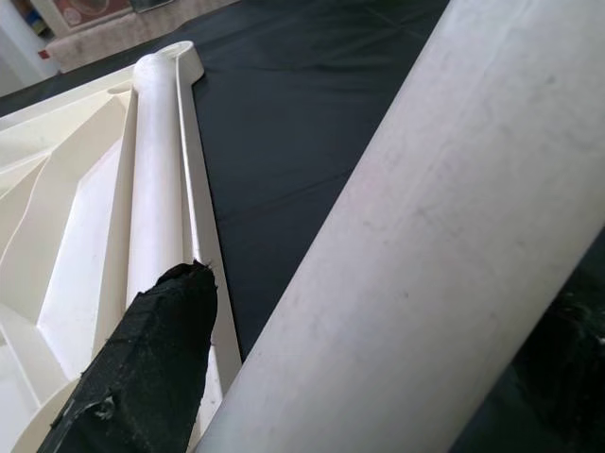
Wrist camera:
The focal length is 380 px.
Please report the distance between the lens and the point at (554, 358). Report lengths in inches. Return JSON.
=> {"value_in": 2.5}
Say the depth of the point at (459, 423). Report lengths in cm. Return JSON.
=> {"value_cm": 6.1}
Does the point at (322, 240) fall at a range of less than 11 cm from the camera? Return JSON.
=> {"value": true}
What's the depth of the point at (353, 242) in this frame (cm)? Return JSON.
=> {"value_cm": 6.2}
